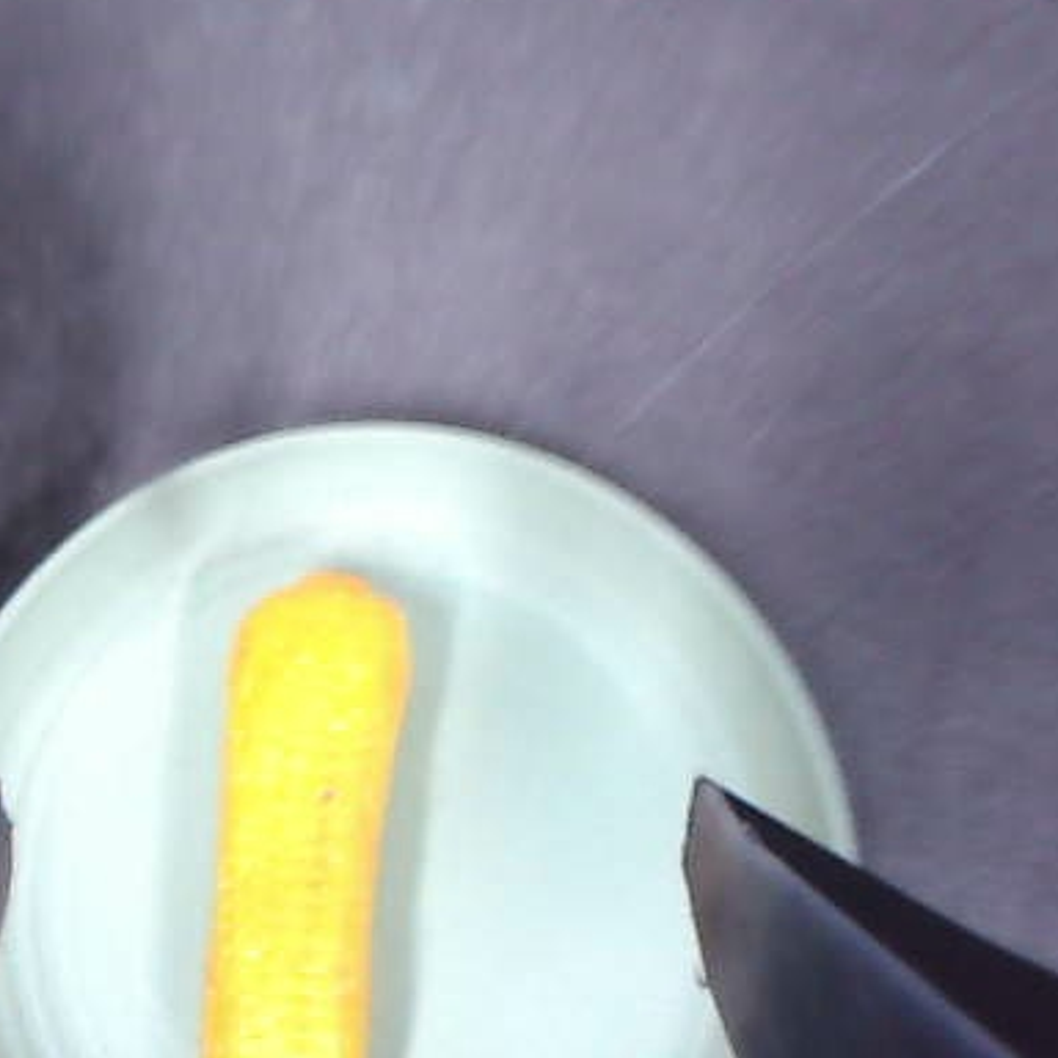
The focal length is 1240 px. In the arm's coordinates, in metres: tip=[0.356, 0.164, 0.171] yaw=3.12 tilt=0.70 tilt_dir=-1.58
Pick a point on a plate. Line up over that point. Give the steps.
Plate: pixel (593, 665)
Spot straight below the gripper: (348, 893)
Gap right in the image ≈ 0.056 m
Gap up in the image ≈ 0.053 m
Image right, in the arm's axes = (cos(yaw), sin(yaw)) = (cos(3.12), sin(3.12)) = (-1.000, 0.022)
Image up, in the arm's axes = (-sin(yaw), cos(yaw)) = (-0.022, -1.000)
Move = gap right × image right + gap up × image up = 0.056 × (-1.000, 0.022) + 0.053 × (-0.022, -1.000) = (-0.057, -0.052) m
New position = tip + move = (0.356, 0.164) + (-0.057, -0.052) = (0.299, 0.112) m
Distance to move = √((-0.057)² + (-0.052)²) = 0.077 m
Lined up before the move (within 0.02 m)? 0.077 ≥ 0.02, so no
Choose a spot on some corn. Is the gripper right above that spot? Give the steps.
Corn: pixel (318, 673)
Spot straight below the gripper: (348, 893)
Gap right in the image ≈ -0.007 m
Gap up in the image ≈ 0.043 m
Image right, in the arm's axes = (cos(yaw), sin(yaw)) = (cos(3.12), sin(3.12)) = (-1.000, 0.022)
Image up, in the arm's axes = (-sin(yaw), cos(yaw)) = (-0.022, -1.000)
Move = gap right × image right + gap up × image up = -0.007 × (-1.000, 0.022) + 0.043 × (-0.022, -1.000) = (0.006, -0.043) m
New position = tip + move = (0.356, 0.164) + (0.006, -0.043) = (0.362, 0.121) m
Distance to move = √(0.006² + (-0.043)²) = 0.043 m
Lined up (within 0.02 m)? 0.043 ≥ 0.02, so no
